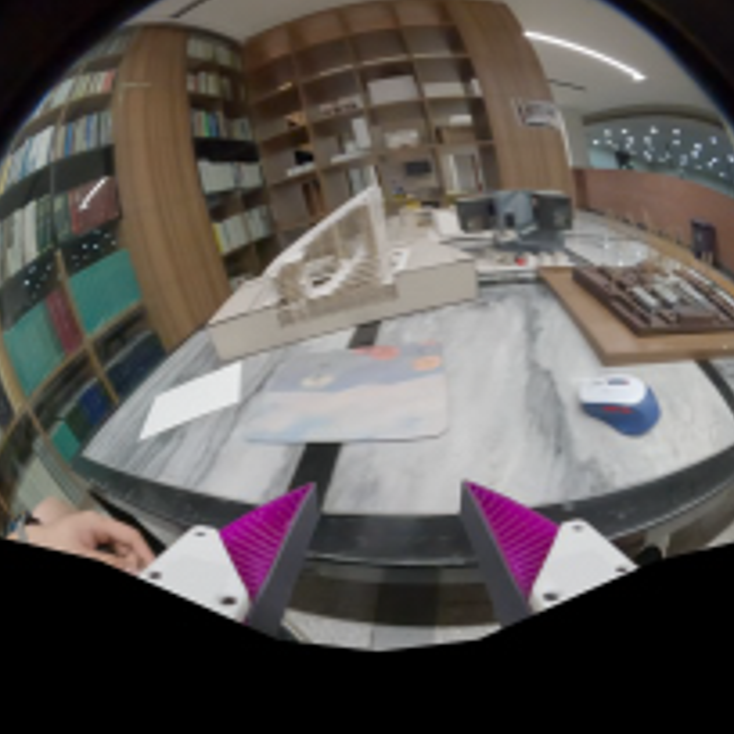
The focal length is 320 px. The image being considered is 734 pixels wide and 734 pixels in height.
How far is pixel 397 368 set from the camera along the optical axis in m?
0.445

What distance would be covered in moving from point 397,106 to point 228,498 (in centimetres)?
317.8

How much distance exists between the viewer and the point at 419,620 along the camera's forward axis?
504 millimetres

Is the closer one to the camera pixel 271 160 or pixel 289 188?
pixel 271 160

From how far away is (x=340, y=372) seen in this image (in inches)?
18.47

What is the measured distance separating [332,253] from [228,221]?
6.409 ft

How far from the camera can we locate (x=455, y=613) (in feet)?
1.635

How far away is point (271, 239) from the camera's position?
115.43 inches

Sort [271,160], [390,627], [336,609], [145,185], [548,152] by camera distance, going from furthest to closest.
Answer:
1. [271,160]
2. [548,152]
3. [145,185]
4. [336,609]
5. [390,627]

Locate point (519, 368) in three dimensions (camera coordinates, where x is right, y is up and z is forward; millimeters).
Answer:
(201, -2, 381)

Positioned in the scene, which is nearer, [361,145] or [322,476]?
[322,476]

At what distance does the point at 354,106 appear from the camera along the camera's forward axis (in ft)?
7.037

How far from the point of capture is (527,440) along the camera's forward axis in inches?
11.04

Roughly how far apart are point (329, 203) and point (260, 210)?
66.5cm

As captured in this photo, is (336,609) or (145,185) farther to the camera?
(145,185)

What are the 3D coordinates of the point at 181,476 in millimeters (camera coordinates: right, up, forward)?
(-236, -139, 331)

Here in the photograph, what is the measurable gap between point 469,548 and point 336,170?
330.9 centimetres

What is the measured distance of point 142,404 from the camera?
52.7 centimetres

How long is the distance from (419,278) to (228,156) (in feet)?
9.713

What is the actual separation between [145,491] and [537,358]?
0.566m

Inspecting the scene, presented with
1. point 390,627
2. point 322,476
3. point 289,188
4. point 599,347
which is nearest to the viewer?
point 322,476

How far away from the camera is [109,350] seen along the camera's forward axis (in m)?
1.243

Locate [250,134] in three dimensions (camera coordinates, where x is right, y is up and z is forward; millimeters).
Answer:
(-1153, 2228, 2241)
